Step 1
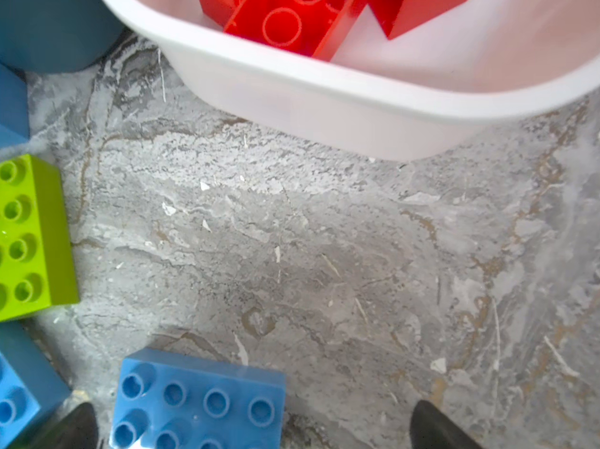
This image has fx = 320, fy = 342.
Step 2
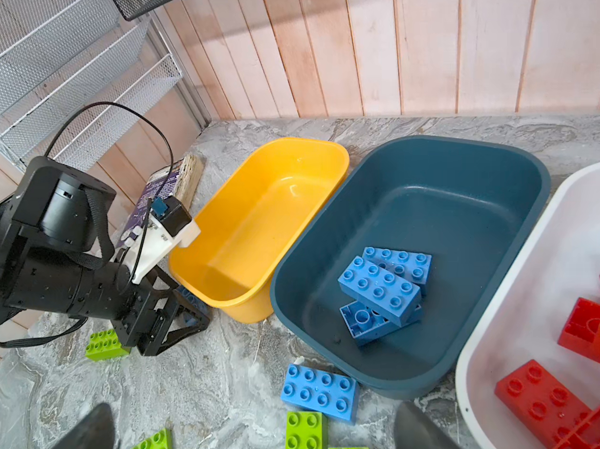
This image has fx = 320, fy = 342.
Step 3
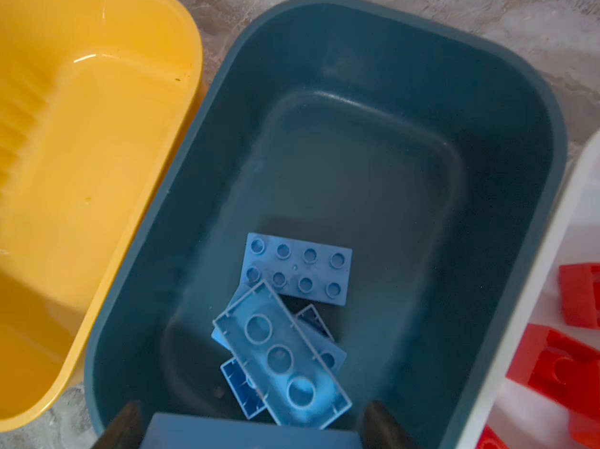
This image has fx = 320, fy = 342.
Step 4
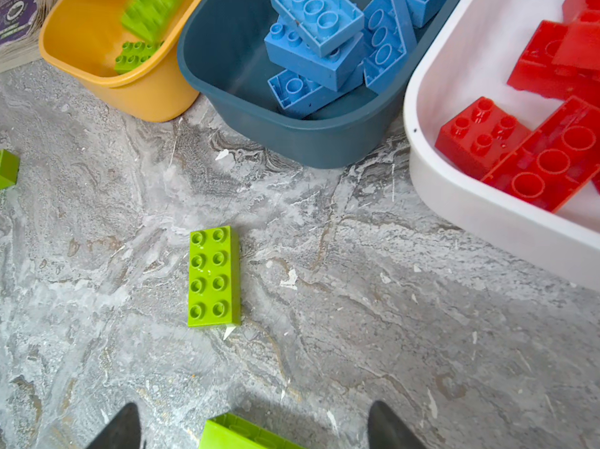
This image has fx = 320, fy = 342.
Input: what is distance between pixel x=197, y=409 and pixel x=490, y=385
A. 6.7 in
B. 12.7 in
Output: A
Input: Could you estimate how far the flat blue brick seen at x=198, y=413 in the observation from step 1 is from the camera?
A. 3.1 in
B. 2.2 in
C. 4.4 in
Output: C
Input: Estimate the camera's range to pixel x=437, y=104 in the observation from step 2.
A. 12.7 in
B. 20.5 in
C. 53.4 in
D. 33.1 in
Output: B
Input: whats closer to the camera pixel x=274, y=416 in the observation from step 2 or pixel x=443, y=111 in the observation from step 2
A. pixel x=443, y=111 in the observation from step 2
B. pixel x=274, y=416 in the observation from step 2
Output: B
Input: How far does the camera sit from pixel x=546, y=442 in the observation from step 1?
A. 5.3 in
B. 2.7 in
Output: A
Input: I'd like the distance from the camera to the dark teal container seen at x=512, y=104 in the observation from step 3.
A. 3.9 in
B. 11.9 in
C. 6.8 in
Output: C
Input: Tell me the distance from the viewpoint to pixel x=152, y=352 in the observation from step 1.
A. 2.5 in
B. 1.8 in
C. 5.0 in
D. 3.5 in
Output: C
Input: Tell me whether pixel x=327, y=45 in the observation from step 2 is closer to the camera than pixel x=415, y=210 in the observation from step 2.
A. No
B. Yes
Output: A
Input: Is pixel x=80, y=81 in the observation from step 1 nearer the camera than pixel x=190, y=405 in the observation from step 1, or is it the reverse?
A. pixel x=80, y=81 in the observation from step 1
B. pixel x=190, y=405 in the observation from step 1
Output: B
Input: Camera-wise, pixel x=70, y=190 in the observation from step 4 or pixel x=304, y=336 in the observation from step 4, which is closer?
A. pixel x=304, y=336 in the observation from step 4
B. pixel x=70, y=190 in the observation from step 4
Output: A
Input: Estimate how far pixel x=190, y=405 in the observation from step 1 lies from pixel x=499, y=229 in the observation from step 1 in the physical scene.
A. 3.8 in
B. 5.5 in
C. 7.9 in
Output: B
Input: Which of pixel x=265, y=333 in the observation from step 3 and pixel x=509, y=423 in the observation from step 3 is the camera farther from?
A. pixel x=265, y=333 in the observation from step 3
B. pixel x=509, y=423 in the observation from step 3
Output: B
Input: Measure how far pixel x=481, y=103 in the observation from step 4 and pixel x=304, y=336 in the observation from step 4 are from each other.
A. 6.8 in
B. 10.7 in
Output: A
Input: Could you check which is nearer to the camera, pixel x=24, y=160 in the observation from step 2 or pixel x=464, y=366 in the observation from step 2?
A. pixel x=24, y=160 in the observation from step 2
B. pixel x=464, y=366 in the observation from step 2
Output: B
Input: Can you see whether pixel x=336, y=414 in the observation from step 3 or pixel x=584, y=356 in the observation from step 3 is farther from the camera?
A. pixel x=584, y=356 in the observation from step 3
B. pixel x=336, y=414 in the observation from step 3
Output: A
